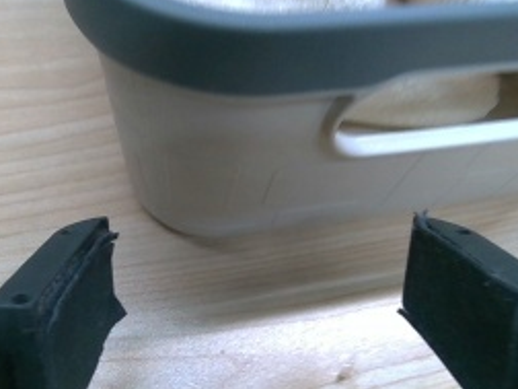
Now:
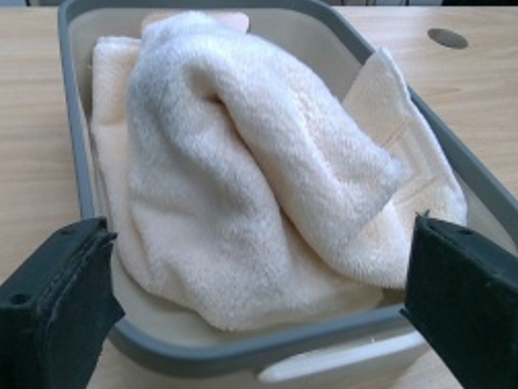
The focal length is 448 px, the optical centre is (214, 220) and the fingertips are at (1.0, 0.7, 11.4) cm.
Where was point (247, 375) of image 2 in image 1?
[315, 129]
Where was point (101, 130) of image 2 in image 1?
out of view
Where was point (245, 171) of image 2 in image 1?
out of view
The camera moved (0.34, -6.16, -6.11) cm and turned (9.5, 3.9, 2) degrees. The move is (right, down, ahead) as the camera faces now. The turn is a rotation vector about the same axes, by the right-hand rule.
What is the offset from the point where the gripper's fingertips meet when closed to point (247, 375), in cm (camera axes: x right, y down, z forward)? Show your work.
In image 1: (315, 129)
Lens distortion: small
Corrected for the turn = (315, 129) rotated by (-9.5, -3.9, -2) degrees = (280, 202)
Shift in y = 202 - 375 = -173 px
Pixels from centre = 202 - 220 = -18 px
Depth = (focal length * move down - pixels from centre * move ahead) / shift = (448 * (-6.16) - (-18) * (-6.11)) / (-173) = (-2759.68 - 109.98) / (-173) = -2869.66 / (-173) = 16.6 cm
Right of the camera = (x - centre x) * depth / focal length = (247 - 214) * 16.6 / 448 = 1.2 cm
Down from the camera = (y - centre y) * depth / focal length = (375 - 220) * 16.6 / 448 = 5.7 cm
From the fingertips = (right, down, depth) - fingertips = (1.2, 5.7, 16.6) - (1.0, 0.7, 11.4) = (0.2, 5.0, 5.2) cm
Between the fingers? no
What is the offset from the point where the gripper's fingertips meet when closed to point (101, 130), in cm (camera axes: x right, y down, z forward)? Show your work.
In image 1: out of view, so can't triangulate
Depth by eye ~ 31.2 cm
Right of the camera = (x - centre x) * depth / focal length = (101 - 214) * 31.2 / 448 = -7.9 cm
Down from the camera = (y - centre y) * depth / focal length = (130 - 220) * 31.2 / 448 = -6.3 cm
From the fingertips = (right, down, depth) - fingertips = (-7.9, -6.3, 31.2) - (1.0, 0.7, 11.4) = (-8.9, -7.0, 19.8) cm
Between the fingers? no
